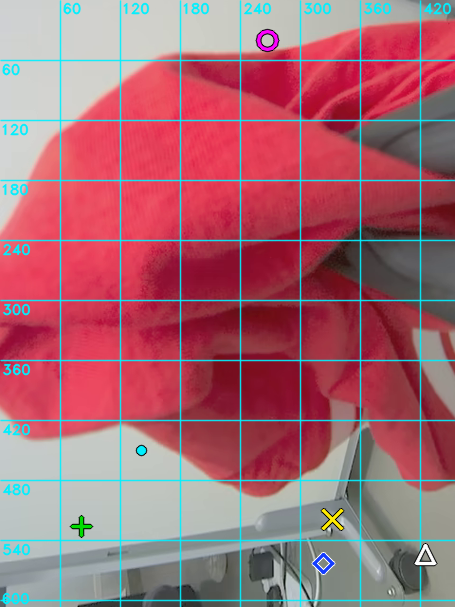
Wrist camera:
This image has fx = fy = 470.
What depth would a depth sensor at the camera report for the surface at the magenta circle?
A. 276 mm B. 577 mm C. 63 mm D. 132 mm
B
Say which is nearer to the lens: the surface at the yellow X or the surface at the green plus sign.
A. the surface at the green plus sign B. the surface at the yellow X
A
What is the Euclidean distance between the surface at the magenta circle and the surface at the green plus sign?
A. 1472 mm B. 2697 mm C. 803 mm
C
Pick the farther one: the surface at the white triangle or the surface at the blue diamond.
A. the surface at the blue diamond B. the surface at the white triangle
A
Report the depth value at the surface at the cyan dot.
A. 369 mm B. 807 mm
B
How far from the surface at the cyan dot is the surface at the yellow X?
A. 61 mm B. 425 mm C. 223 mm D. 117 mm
B
